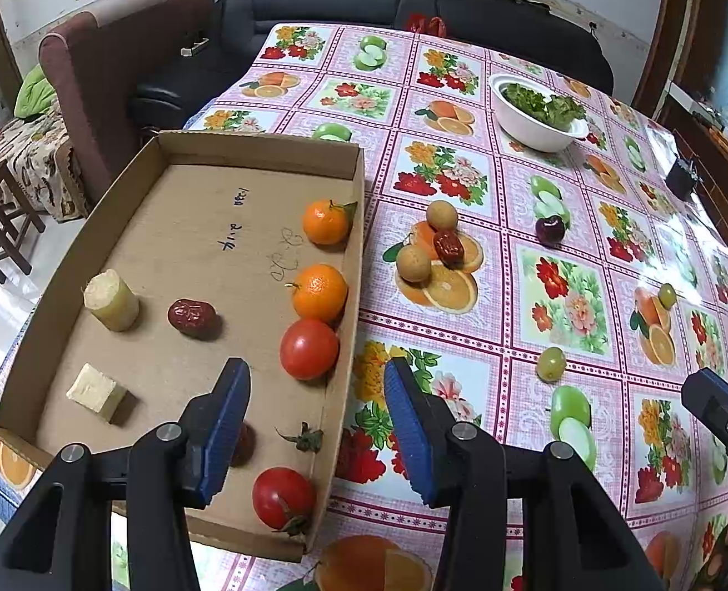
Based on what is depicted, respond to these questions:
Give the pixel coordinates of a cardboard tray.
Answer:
(122, 202)

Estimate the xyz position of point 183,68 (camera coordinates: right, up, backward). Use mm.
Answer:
(-699, 920, -1011)

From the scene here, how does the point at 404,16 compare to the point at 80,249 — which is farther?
the point at 404,16

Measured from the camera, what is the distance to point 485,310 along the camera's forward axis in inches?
9.68

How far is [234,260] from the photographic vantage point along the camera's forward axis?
23.6 cm

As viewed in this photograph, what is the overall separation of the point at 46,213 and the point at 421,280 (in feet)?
6.72

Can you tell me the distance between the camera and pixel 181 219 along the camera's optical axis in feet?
0.82

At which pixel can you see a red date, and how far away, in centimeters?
[192, 317], 18.9 centimeters

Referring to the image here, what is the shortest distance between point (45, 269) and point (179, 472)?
1738 millimetres

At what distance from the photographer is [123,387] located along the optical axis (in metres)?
0.16

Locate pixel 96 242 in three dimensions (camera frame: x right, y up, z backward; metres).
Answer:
(-0.209, 0.040, -0.208)

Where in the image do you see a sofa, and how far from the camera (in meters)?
(389,19), 1.074 meters

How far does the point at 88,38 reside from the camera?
0.60m

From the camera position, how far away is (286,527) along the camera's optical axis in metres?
0.13

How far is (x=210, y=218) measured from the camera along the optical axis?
25.6 cm

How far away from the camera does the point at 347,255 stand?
241mm

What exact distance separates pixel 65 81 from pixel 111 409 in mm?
1265

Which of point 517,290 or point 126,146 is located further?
point 126,146

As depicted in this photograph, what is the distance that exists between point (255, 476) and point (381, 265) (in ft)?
0.56

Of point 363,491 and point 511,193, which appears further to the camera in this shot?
point 511,193
